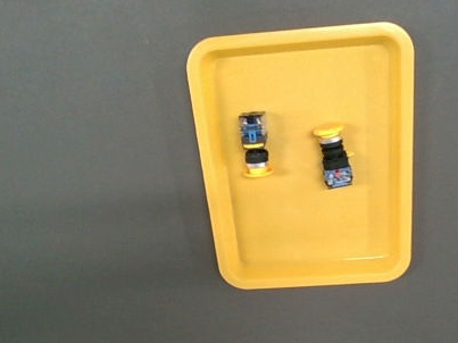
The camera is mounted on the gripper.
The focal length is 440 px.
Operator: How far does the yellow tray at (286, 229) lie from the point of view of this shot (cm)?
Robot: Approx. 62.1 centimetres
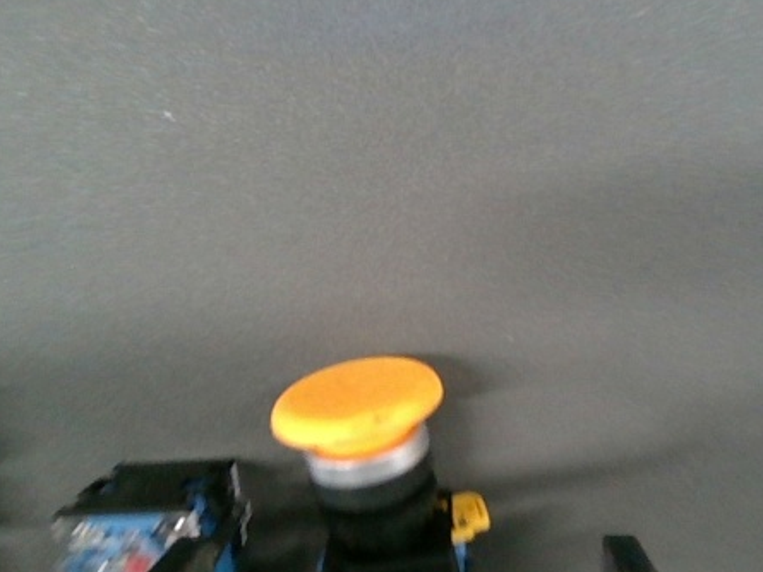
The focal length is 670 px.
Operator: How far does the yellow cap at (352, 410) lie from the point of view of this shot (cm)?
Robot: Approx. 14.4 centimetres
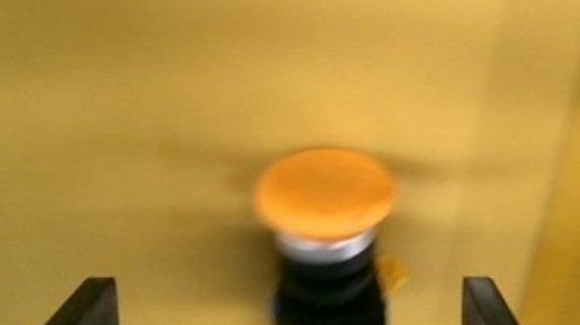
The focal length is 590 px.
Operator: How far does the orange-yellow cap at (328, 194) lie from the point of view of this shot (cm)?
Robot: Approx. 16.0 centimetres
